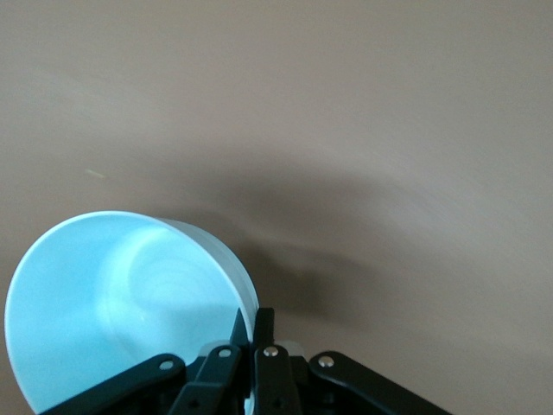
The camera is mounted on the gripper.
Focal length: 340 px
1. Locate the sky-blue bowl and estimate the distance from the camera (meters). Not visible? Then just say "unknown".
[112, 303], 0.174 metres
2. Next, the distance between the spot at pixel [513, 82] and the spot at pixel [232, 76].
approx 0.165 metres
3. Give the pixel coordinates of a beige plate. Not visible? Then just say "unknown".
unknown
